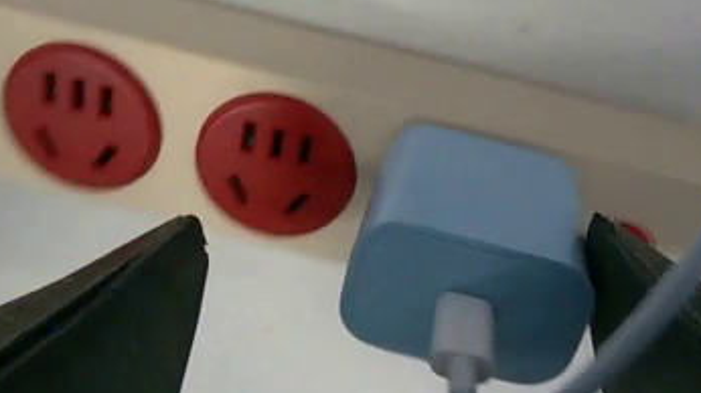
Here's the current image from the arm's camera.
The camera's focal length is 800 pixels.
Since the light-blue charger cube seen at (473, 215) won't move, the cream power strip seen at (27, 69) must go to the right in the image to meet it.
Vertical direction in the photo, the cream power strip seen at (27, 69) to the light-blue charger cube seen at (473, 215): down.
